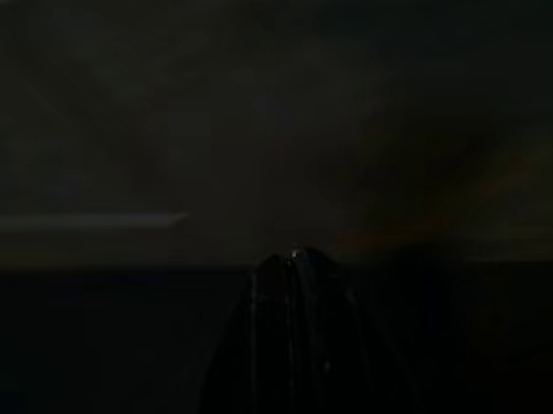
Check: the point at column 281, row 289 nearer than 0.05 m to camera?

No.

Depth-wise, the point at column 292, row 370 or the point at column 77, row 69: which comes first?

The point at column 292, row 370.

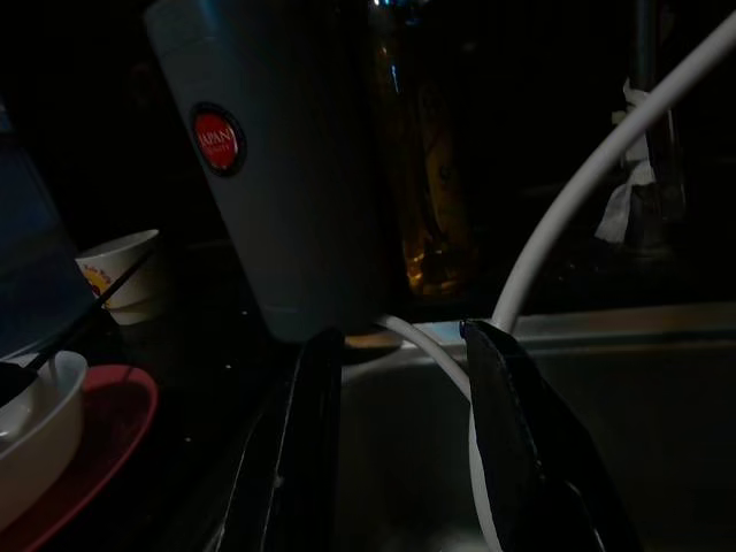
Check: the point at column 338, row 119 nearer than 0.2 m to camera?

No.

Depth-wise, the point at column 136, row 244 or the point at column 281, row 52: which comes first?

The point at column 281, row 52.

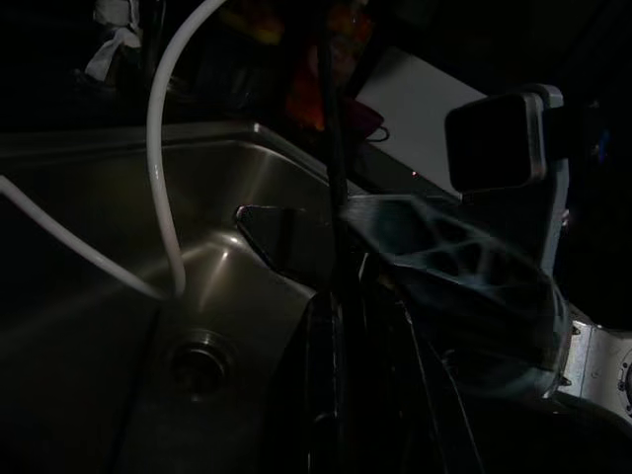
Check: the point at column 17, row 151 nearer than 0.2 m to camera?

No.

Depth-wise, the point at column 554, row 94 or the point at column 342, row 404: which comes first?

The point at column 342, row 404.

